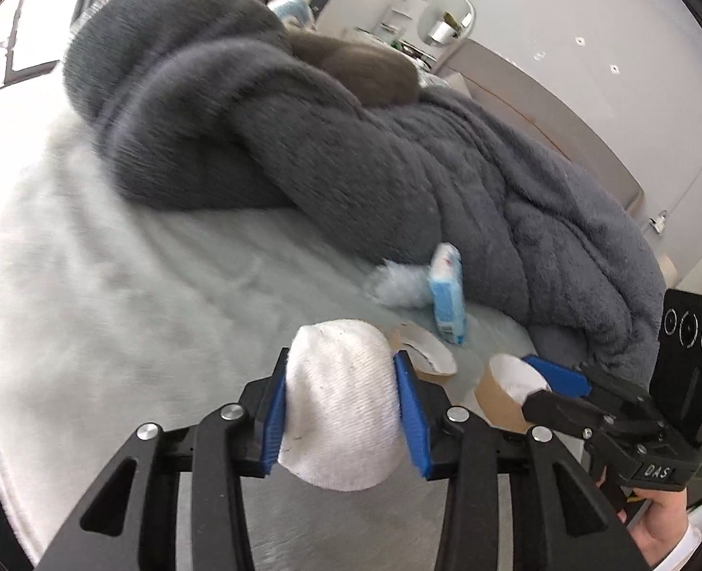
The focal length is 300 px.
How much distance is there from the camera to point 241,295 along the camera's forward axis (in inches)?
6.73

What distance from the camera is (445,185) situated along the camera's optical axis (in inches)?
10.24

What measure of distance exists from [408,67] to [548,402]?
0.41 metres

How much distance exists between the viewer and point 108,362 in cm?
9.8

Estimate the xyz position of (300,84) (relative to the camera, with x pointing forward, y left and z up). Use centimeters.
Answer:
(14.5, 3.0, 12.0)

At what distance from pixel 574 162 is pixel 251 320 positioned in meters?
1.85

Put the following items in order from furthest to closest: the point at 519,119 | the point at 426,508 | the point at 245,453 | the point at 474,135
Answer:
the point at 519,119 > the point at 474,135 > the point at 426,508 > the point at 245,453

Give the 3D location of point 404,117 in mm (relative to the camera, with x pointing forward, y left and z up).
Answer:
(294, -62, 191)

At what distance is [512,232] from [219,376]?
381mm

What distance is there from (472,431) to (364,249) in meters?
0.18

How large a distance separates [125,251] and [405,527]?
0.22 meters

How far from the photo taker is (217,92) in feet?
0.41

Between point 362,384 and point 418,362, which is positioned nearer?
point 362,384

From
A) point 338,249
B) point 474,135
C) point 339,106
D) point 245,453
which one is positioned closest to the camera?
point 245,453

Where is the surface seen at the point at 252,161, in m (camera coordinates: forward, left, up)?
(0.193, 0.072, 0.091)

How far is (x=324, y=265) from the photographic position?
23.1cm

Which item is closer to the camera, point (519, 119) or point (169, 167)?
point (169, 167)

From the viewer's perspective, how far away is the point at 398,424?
0.10 meters

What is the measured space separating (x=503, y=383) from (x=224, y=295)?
0.17 m

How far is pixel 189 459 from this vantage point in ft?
0.20

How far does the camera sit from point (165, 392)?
0.353ft

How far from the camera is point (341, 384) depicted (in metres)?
0.10

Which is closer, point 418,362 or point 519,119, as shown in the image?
point 418,362
